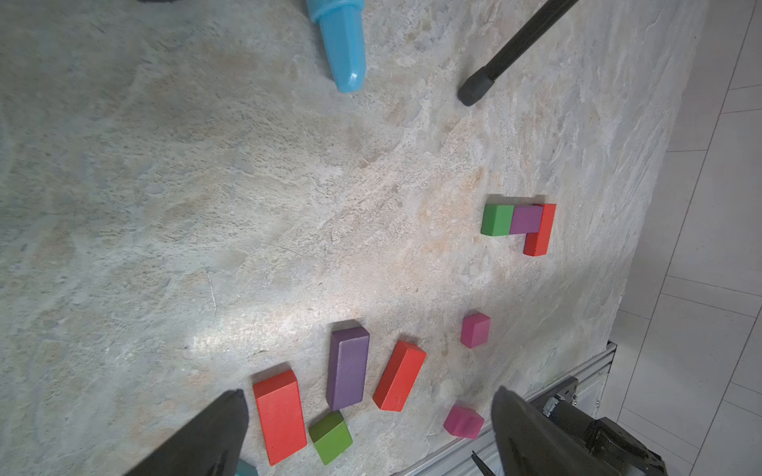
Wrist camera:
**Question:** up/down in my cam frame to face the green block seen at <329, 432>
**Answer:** Down

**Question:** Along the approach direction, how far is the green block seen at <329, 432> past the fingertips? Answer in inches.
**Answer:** 2.7 inches

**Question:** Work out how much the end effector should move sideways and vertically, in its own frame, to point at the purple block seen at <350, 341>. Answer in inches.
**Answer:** Left: 0.6 inches, then down: 2.6 inches

